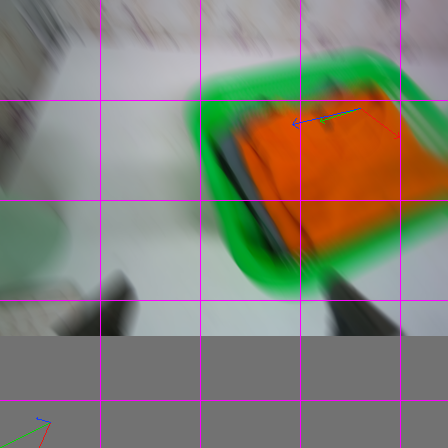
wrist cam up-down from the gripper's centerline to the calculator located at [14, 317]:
0.145 m down
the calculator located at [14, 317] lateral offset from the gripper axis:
0.243 m to the left
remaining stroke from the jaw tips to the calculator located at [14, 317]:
0.067 m
